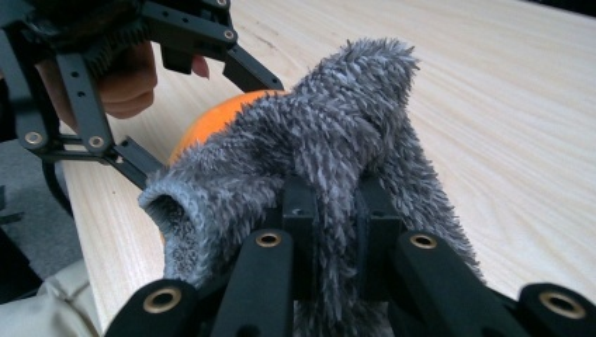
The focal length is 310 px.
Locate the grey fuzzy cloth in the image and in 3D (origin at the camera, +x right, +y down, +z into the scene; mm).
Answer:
[331, 141], at (9, -8, 84)

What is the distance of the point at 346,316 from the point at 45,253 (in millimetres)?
1320

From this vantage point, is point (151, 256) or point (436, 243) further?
point (151, 256)

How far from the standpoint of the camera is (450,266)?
0.060 metres

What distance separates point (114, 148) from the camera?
0.137m

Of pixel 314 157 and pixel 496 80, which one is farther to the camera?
pixel 496 80

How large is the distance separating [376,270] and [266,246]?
1.11 inches

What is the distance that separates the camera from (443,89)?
30.5 centimetres

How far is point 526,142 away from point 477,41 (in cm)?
17.5

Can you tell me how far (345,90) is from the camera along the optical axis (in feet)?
0.283

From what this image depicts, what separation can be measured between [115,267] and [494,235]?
253 mm

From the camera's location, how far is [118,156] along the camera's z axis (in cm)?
14.3

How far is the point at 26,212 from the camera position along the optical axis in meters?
1.167

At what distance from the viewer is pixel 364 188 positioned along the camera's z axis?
8.3cm

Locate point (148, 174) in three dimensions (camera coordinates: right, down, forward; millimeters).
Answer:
(-67, 2, 137)

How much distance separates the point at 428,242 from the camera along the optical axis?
69mm

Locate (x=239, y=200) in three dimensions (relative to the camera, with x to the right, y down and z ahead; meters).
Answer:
(-0.016, 0.008, 0.083)

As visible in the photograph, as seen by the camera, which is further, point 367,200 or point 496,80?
point 496,80

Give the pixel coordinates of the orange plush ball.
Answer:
[218,118]
